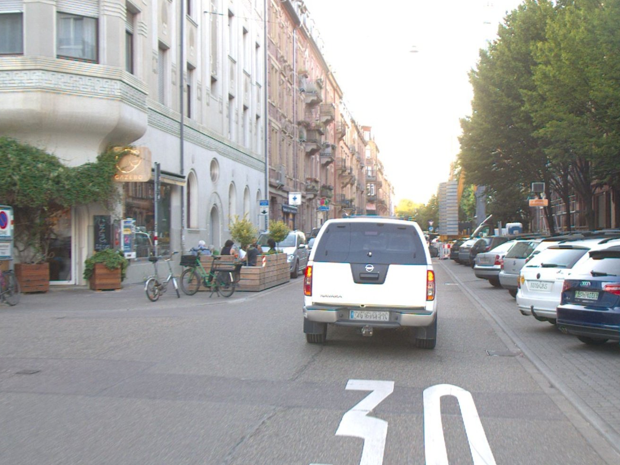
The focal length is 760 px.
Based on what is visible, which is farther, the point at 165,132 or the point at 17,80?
the point at 165,132

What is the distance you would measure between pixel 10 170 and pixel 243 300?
241 inches

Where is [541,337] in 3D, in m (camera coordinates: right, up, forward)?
(3.57, -1.54, 11.64)

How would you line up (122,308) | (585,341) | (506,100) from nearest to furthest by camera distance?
(585,341)
(122,308)
(506,100)

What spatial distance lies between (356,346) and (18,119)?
38.7 ft

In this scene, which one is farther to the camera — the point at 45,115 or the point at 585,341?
the point at 45,115

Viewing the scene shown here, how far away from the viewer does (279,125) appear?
150 ft

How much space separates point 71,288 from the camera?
1989 cm

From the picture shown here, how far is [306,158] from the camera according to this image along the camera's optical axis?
5883 cm

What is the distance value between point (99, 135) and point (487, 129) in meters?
21.6

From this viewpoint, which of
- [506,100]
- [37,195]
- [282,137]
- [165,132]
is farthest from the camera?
[282,137]

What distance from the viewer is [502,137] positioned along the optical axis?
3550cm

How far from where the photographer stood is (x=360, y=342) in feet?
35.7

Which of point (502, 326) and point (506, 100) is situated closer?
point (502, 326)

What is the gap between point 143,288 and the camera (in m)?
20.3

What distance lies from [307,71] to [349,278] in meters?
44.7

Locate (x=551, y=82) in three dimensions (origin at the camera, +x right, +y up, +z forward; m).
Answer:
(8.12, 4.80, 25.41)

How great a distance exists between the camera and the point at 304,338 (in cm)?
1106

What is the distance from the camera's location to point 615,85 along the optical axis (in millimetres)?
21806

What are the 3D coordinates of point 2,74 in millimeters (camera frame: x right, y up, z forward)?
(-7353, 3615, 18365)

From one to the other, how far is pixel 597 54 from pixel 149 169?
1216 centimetres

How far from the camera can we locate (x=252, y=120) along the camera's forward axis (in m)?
38.9

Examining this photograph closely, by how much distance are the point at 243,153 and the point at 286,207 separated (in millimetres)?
11805
